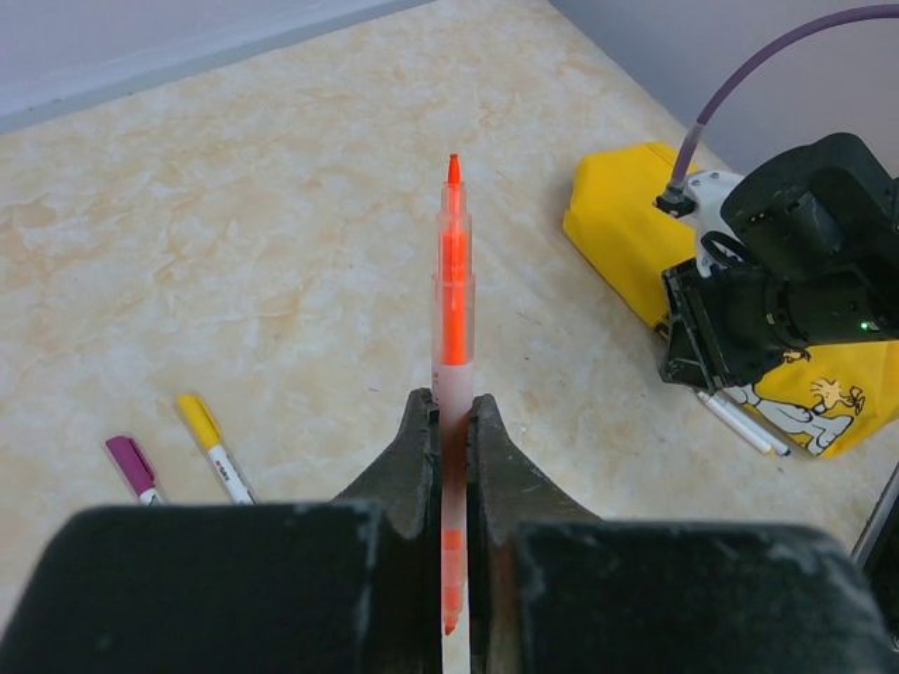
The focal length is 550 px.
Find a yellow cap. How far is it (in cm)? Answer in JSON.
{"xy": [194, 410], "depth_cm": 36.5}
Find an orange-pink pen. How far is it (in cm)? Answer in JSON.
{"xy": [454, 280], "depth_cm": 11.4}
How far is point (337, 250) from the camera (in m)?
0.461
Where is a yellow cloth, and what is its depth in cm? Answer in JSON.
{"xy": [829, 400], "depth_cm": 43.9}
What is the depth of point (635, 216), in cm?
50.3
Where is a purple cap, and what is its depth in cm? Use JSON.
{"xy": [122, 448], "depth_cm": 34.3}
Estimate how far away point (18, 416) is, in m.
0.344
